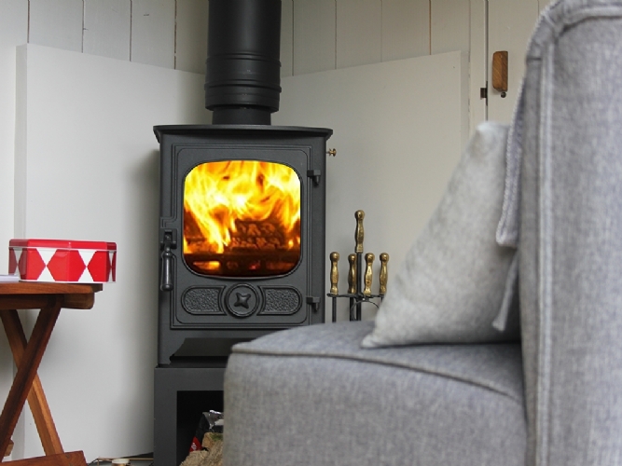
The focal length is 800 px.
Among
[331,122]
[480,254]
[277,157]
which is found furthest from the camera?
[331,122]

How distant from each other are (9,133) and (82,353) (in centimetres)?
79

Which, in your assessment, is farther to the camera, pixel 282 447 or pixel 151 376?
pixel 151 376

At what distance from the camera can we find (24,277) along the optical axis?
2061 millimetres

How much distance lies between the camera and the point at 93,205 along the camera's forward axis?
2827mm

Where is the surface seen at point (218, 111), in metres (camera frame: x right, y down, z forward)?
(-0.31, -0.41, 2.71)

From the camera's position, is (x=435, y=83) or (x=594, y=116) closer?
(x=594, y=116)

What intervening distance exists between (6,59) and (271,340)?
6.60ft

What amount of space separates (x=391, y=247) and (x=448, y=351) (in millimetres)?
1901

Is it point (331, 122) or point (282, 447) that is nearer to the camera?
point (282, 447)

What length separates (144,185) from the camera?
2.94 meters

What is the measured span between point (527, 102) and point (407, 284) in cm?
27

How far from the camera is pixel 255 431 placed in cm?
102

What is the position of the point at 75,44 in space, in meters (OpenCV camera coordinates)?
(-0.84, -0.67, 2.87)

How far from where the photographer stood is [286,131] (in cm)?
251

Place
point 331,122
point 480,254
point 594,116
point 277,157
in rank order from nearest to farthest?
point 594,116
point 480,254
point 277,157
point 331,122

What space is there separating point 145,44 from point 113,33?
13 cm

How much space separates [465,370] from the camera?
90cm

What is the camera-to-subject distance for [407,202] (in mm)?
2835

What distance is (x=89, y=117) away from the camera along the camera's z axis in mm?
2821

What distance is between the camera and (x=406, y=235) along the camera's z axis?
9.28 feet

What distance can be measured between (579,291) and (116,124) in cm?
235

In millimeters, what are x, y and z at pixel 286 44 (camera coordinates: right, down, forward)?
(-98, -766, 3252)
